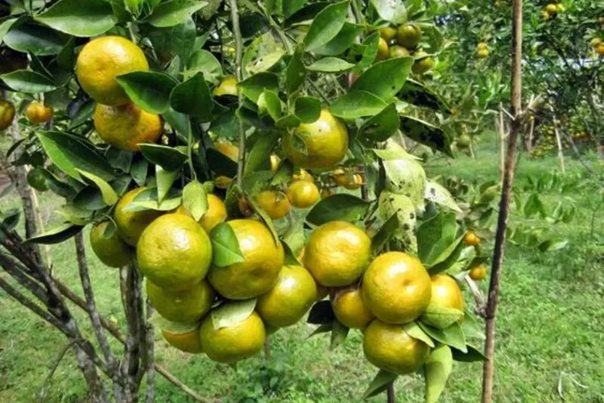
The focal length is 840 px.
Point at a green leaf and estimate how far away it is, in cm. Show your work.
Position in the image: (73, 155)
Edges: (36, 134), (113, 176)
Apparent size = √((113 − 36)² + (176 − 134)²) = 88 px
Real size ≈ 8.3 cm
Distance from the camera = focal length × real size ÷ apparent size = 840 × 8.3 ÷ 88 = 79.2 cm
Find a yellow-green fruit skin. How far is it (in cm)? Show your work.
Position in the image: (174, 252)
Edges: (157, 218), (192, 287)
Apparent size = √((192 − 157)² + (287 − 218)²) = 77 px
Real size ≈ 6.5 cm
Distance from the camera = focal length × real size ÷ apparent size = 840 × 6.5 ÷ 77 = 70.9 cm
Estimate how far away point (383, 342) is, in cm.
80.7
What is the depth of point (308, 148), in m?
0.747
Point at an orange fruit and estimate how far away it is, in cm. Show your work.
Position in the image: (252, 263)
Edges: (232, 299), (266, 226)
Apparent size = √((266 − 232)² + (299 − 226)²) = 81 px
Real size ≈ 7.1 cm
Distance from the camera = focal length × real size ÷ apparent size = 840 × 7.1 ÷ 81 = 73.6 cm
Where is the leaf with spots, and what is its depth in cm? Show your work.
Position in the image: (426, 135)
Edges: (400, 119), (452, 151)
Apparent size = √((452 − 400)² + (151 − 119)²) = 61 px
Real size ≈ 6.3 cm
Distance from the camera = focal length × real size ÷ apparent size = 840 × 6.3 ÷ 61 = 86.8 cm
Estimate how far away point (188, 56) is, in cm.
79.5
